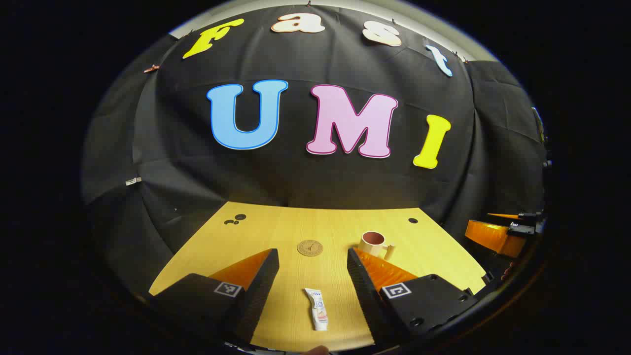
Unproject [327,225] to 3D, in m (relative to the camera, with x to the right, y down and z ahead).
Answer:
(0.049, 0.212, 0.653)

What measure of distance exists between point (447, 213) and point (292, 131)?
3.650 ft

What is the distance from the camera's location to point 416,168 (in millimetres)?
664

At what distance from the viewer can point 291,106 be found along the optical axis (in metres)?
0.524

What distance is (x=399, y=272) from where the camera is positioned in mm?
92

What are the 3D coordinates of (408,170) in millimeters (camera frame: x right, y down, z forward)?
(449, -63, 669)

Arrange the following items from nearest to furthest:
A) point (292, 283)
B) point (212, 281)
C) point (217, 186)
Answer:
point (212, 281) < point (292, 283) < point (217, 186)

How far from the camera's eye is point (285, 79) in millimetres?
470

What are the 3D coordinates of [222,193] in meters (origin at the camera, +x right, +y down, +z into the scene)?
(-0.466, 0.064, 0.691)

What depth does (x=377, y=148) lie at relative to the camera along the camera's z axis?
61.4 centimetres

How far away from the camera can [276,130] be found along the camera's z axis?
1.839ft

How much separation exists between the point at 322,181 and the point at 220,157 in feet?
1.546

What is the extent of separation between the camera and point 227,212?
0.645m

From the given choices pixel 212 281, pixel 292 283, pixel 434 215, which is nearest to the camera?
pixel 212 281

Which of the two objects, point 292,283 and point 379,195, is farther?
point 379,195

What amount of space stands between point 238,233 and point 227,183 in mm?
289

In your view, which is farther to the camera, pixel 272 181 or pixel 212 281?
pixel 272 181

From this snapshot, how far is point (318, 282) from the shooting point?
0.364m

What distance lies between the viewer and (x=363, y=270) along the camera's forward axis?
10.5cm

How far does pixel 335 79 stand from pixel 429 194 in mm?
831

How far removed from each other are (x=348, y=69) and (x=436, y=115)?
18.61 inches

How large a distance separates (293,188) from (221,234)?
1.260 ft
